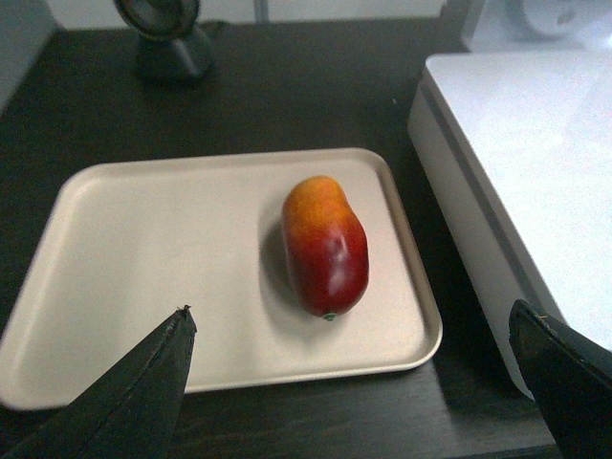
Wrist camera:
Of the beige plastic tray at pixel <144, 249> and pixel <94, 132>, the one nearer the lens is the beige plastic tray at pixel <144, 249>.
Between pixel <458, 367> and pixel <227, 29>, the one closer to the camera is pixel <458, 367>.
Pixel <143, 400> lies at roughly 0.076m from the camera.
Between pixel <458, 367> and the beige plastic tray at pixel <144, 249>, the distance is 0.258m.
Looking through the camera, pixel <35, 324> is about 0.276m away.
From the lens, pixel <167, 307> is about 0.285m away.
